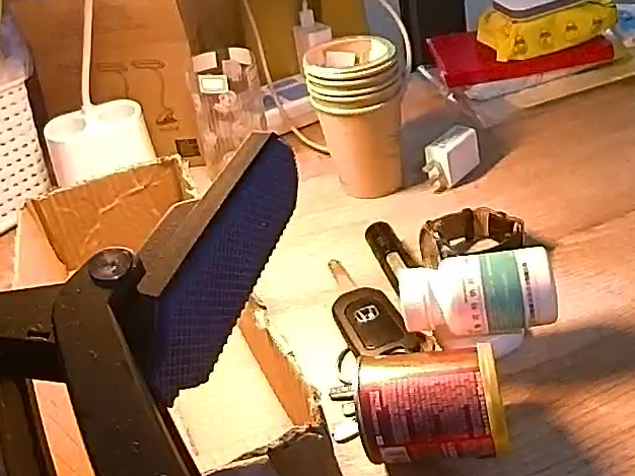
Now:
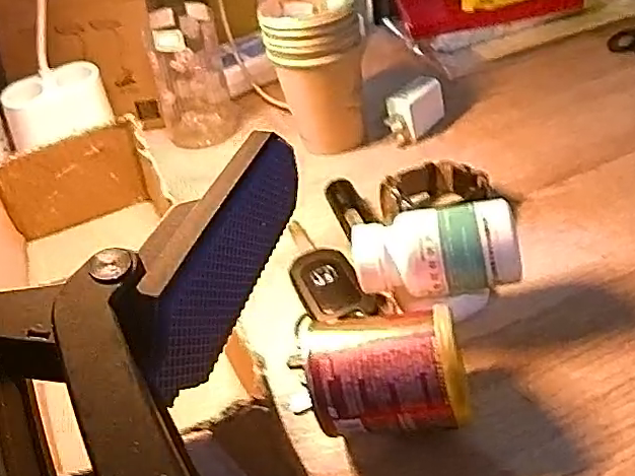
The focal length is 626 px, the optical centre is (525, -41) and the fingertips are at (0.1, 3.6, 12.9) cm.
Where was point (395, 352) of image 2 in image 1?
[440, 385]
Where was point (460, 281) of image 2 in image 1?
[499, 322]
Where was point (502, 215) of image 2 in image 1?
[541, 261]
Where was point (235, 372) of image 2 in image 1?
[279, 400]
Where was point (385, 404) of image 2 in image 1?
[429, 433]
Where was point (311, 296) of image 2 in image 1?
[355, 333]
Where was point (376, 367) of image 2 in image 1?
[422, 400]
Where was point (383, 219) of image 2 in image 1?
[425, 262]
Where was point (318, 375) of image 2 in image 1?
[367, 405]
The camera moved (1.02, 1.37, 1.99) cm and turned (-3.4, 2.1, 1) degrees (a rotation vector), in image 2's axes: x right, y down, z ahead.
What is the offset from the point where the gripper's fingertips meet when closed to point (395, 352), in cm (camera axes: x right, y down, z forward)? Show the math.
Same point in image 1: (440, 385)
Lens distortion: too large to triangulate
Estimated depth: about 20.1 cm
Right of the camera: about -5.0 cm
Down from the camera: about 15.0 cm
From the fingertips = (right, down, depth) - fingertips = (-5.0, 15.0, 20.1) - (0.1, 3.6, 12.9) = (-5.1, 11.4, 7.2) cm
Between the fingers? no
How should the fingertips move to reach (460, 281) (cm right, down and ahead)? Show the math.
Same point in image 1: (499, 322)
Lens distortion: too large to triangulate
Estimated depth: about 25.7 cm
Right of the camera: about -3.0 cm
Down from the camera: about 14.7 cm
From the fingertips = (right, down, depth) - fingertips = (-3.0, 14.7, 25.7) - (0.1, 3.6, 12.9) = (-3.1, 11.1, 12.8) cm
Between the fingers? no
